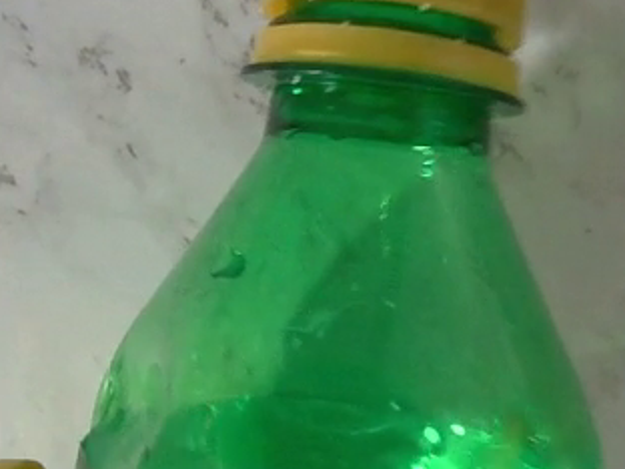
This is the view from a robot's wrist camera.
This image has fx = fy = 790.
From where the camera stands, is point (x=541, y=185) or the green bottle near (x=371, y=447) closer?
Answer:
green bottle near (x=371, y=447)
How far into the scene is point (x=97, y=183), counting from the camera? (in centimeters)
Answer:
12
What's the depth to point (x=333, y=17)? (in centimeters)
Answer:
9
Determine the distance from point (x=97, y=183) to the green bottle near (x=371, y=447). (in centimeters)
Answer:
7
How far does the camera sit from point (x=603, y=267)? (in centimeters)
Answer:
12
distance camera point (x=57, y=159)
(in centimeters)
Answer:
12
